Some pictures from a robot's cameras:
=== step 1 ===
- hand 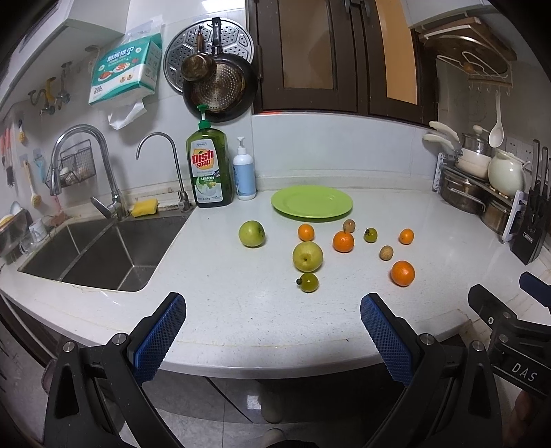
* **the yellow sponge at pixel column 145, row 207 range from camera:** 24.4 inches
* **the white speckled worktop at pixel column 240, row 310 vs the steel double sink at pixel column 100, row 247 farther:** the steel double sink
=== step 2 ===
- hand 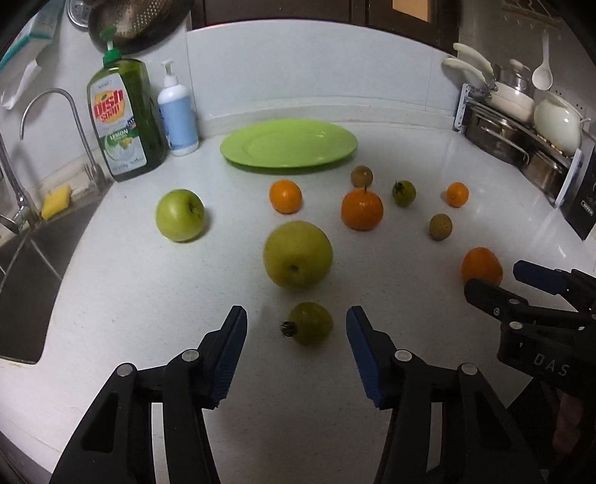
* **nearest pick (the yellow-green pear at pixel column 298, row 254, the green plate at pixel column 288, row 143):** the yellow-green pear
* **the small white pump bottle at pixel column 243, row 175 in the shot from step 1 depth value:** 23.0 inches
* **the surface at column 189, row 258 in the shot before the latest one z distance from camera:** 15.4 inches
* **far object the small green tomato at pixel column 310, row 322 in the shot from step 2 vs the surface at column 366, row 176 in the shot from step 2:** the surface at column 366, row 176 in the shot from step 2
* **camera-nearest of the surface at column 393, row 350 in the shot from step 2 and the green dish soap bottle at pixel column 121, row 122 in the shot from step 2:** the surface at column 393, row 350 in the shot from step 2
